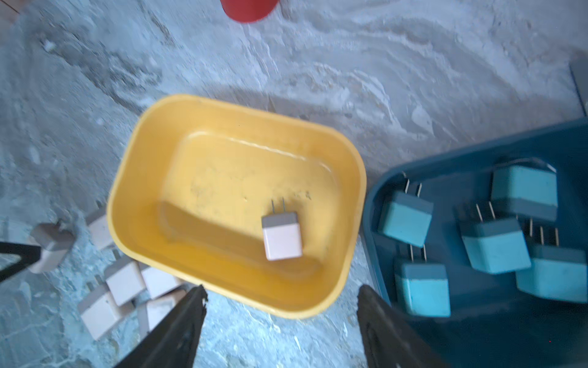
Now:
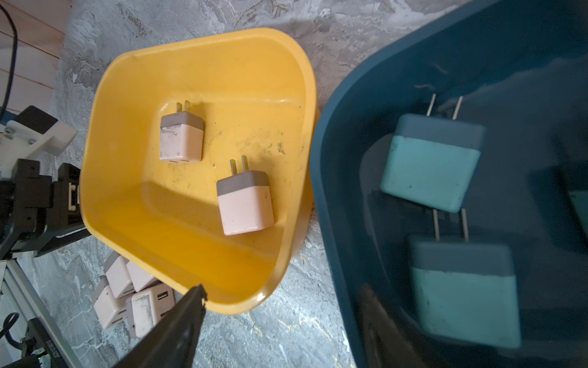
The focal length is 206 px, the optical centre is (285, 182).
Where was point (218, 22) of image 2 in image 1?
[261, 72]
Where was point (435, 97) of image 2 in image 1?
[409, 181]
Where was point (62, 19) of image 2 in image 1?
out of view
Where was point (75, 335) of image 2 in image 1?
[14, 355]
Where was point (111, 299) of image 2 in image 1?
[112, 307]
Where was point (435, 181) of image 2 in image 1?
[413, 233]
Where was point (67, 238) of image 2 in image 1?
moved
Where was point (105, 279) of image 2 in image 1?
[105, 286]
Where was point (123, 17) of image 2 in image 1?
[143, 16]
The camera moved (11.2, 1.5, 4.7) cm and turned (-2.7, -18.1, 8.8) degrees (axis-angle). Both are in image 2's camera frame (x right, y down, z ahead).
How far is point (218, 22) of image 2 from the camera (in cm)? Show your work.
In image 1: (261, 72)
Lens distortion: small, but non-square pixels can throw off triangulation
Depth by eye ≈ 24.0 cm
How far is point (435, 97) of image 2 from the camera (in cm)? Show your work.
In image 1: (409, 181)
Lens distortion: small
Without the rotation = (409, 181) rotated by (2.7, 18.1, -8.8) degrees = (521, 138)
Shift in x = 521 − 435 = 86 px
Pixels from centre = 521 − 285 = 236 px
Depth = (focal length × move right − pixels from centre × move ahead) / shift = (206 × 11.2 − 236 × 4.7) / 86 = (2307.2 − 1109.2) / 86 = 1198 / 86 = 13.9 cm
